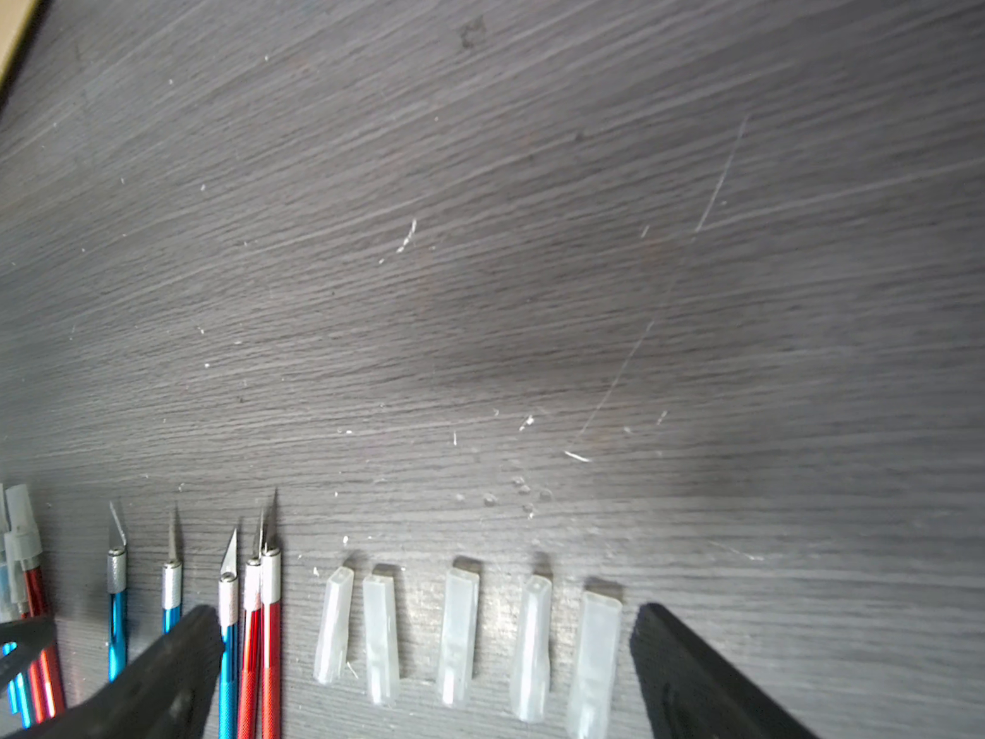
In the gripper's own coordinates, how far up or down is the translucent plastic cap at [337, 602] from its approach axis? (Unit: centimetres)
down by 6.1

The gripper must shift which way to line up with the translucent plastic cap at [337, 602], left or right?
left

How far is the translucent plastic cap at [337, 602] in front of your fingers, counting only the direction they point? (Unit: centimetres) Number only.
5.2

